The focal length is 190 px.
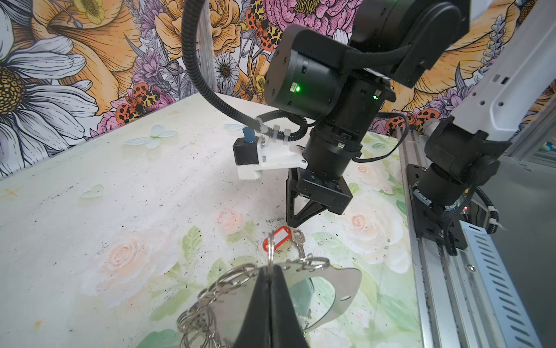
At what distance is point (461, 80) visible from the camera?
509 millimetres

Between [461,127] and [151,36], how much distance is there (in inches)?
30.13

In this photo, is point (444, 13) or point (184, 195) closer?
point (444, 13)

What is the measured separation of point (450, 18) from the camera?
148 mm

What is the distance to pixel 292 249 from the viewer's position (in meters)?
0.295

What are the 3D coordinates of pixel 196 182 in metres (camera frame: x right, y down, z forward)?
(-0.148, 0.029, 0.390)

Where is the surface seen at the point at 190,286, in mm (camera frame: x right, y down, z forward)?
(-103, 142, 250)

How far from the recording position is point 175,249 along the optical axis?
0.936ft

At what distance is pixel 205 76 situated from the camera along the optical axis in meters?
0.812

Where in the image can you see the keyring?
(337,283)

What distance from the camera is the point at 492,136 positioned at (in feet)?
0.883

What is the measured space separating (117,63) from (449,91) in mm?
898

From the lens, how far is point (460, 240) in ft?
1.042

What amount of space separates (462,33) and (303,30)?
0.458ft

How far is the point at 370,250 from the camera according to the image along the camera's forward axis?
30.3 centimetres

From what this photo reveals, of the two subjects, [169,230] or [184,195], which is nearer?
[169,230]

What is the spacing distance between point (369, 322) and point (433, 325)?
0.085m

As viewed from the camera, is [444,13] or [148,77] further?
[148,77]
